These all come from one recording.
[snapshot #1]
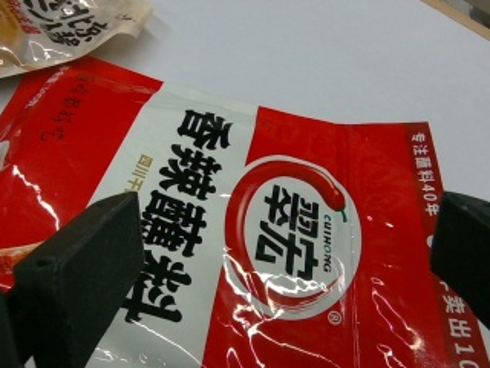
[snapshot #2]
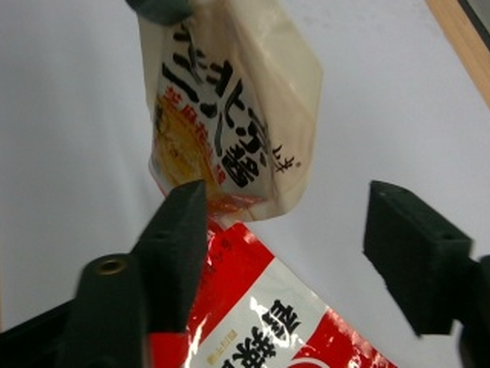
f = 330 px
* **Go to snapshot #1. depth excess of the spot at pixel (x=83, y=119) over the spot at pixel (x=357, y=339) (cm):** 3.0
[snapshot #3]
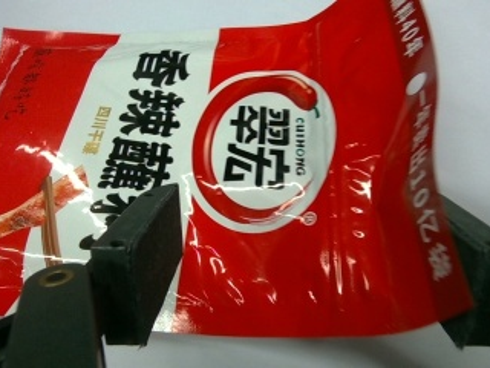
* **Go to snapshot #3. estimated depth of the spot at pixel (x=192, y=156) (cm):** 14.3
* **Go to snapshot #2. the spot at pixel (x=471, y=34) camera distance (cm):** 45.2
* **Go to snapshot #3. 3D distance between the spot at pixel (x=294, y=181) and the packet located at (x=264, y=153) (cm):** 1.9
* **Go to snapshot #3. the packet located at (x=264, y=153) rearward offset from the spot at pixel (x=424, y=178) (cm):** 3.6
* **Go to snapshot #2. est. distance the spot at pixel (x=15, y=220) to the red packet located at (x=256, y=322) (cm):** 19.1
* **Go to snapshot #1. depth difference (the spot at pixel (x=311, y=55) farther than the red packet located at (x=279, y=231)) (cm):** 9.5
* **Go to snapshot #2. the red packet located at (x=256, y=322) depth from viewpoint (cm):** 23.8
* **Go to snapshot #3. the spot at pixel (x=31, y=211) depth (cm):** 13.2
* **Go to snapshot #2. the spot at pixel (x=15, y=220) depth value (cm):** 24.9
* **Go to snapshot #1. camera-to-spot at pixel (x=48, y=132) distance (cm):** 14.6
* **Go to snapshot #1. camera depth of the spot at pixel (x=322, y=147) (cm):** 18.7
